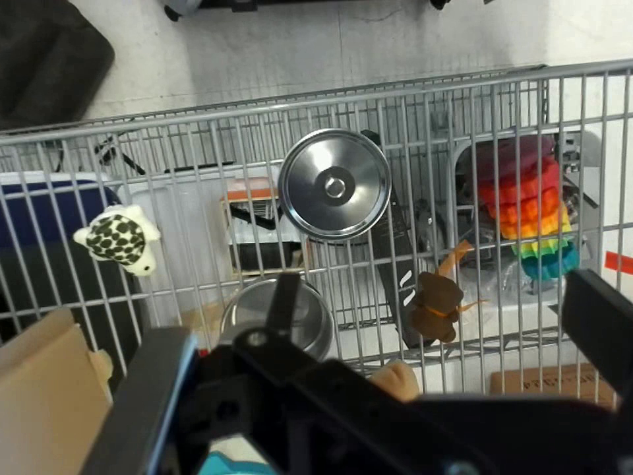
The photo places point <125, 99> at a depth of 108.7 cm.
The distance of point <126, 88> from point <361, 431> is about 113.5 cm.
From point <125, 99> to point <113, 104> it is 2.9 cm.
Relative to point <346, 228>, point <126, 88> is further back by 64.5 cm.
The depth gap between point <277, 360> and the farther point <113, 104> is 97.7 cm.
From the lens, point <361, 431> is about 8.5 cm away.
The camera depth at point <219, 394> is 10.0 cm.
